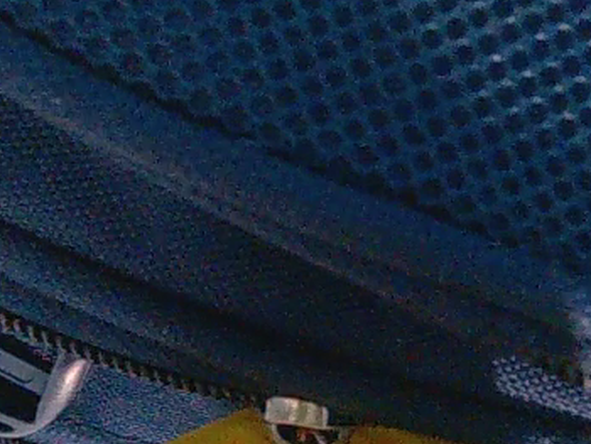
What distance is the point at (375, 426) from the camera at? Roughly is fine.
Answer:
approx. 3 inches
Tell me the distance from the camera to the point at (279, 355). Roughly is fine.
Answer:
approx. 3 inches
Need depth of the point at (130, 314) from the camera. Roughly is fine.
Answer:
approx. 3 inches
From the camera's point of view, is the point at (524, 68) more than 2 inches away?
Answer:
yep
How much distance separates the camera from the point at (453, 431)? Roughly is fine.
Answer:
approx. 3 inches
